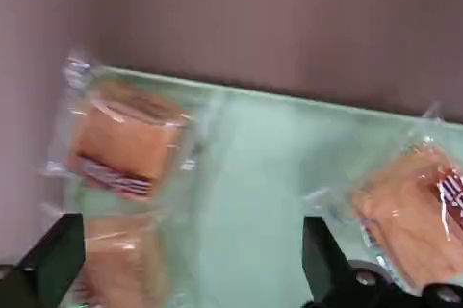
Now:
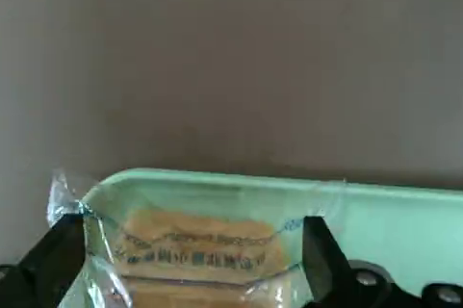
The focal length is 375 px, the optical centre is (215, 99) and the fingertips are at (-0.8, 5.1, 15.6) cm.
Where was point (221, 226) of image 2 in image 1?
[148, 96]
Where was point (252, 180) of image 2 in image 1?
[171, 78]
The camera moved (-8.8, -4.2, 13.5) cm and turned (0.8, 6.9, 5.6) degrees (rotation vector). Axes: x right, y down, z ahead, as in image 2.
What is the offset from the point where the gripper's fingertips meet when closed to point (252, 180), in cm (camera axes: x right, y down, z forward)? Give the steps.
Match in image 1: (171, 78)
Lens distortion: small
With the camera's turn undone = (171, 78) rotated by (-0.8, -6.9, -5.6) degrees = (123, 90)
Parallax in x = 123 − 252 = -129 px
Pixels from centre = 123 − 215 = -92 px
Depth = (focal length × move right − pixels from centre × move ahead) / parallax = (375 × (-8.8) − (-92) × 13.5) / (-129) = (-3300 − (-1242)) / (-129) = -2058 / (-129) = 16.0 cm
Right of the camera = (x − centre x) × depth / focal length = (252 − 215) × 16.0 / 375 = 1.6 cm
Down from the camera = (y − centre y) × depth / focal length = (180 − 99) × 16.0 / 375 = 3.5 cm
Offset = (right, down, depth) − fingertips = (1.6, 3.5, 16.0) − (-0.8, 5.1, 15.6) = (2.4, -1.6, 0.4) cm
Between the fingers? maybe
